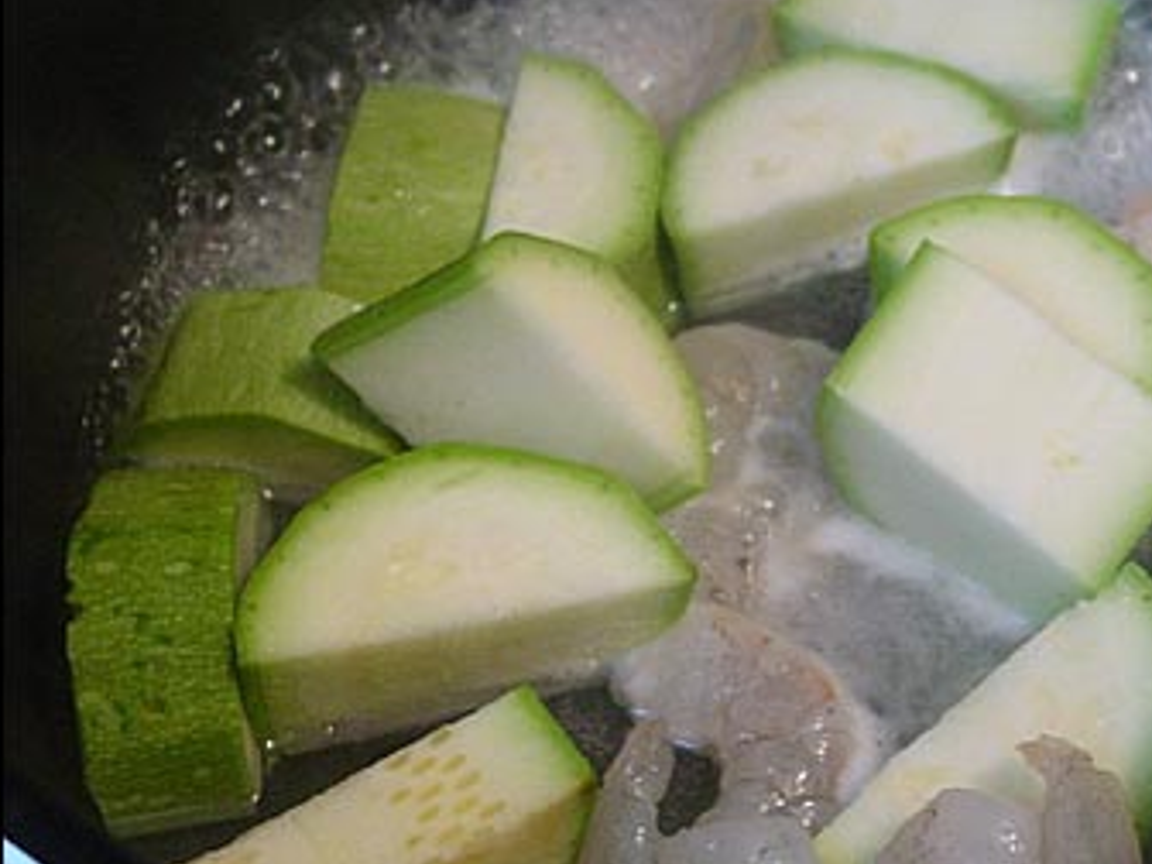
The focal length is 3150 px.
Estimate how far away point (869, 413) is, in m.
0.337
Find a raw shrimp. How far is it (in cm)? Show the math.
Position in the image: (752, 714)
Edge pixels: (649, 642), (855, 786)
Span in the image = √((855 − 649)² + (786 − 642)²) = 251 px
True span ≈ 2.7 cm
Distance from the camera = focal length × true span ÷ span in the image = 3150 × 2.7 ÷ 251 = 33.9 cm
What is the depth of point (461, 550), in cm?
33.0
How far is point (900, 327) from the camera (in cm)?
34.1
